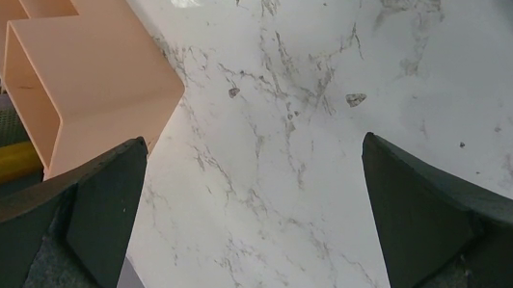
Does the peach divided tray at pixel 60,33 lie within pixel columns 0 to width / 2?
yes
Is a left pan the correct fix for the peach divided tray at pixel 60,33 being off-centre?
yes
